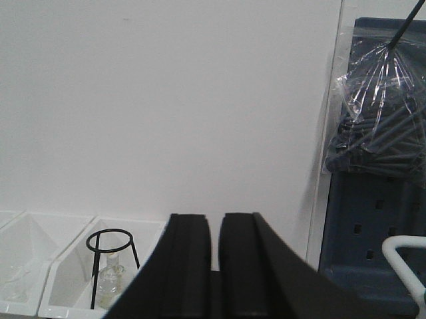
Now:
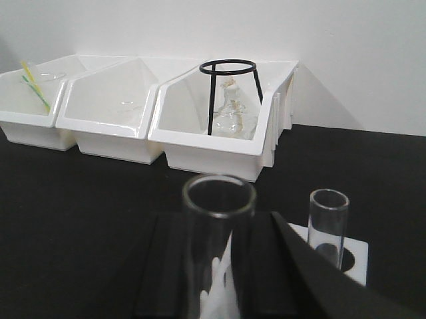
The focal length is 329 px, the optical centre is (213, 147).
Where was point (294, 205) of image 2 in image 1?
out of view
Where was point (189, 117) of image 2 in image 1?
[75, 279]
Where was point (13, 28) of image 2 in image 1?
out of view
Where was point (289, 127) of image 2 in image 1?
hidden
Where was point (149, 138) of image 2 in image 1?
[39, 315]
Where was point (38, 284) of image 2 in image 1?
out of view
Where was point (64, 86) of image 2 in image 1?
out of view
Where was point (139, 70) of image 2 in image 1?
[28, 226]
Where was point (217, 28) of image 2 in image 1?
[103, 195]
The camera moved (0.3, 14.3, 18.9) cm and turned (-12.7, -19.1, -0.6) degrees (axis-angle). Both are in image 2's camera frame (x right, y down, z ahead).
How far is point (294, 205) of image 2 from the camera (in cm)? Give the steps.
In image 1: out of view, so can't triangulate
Depth by eye ≈ 37.7 cm
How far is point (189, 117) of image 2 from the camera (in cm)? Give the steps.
In image 1: (75, 279)
Lens distortion: small
Without the rotation = (75, 279) rotated by (12.7, 19.1, 0.6) degrees = (196, 192)
Disparity in y = 192 - 117 = 75 px
Pixels from centre = 192 - 147 = 45 px
Depth = (focal length × move down - pixels from centre × move ahead) / disparity = (329 × 14.3 - 45 × 18.9) / 75 = (4704.7 - 850.5) / 75 = 3854.2 / 75 = 51.4 cm
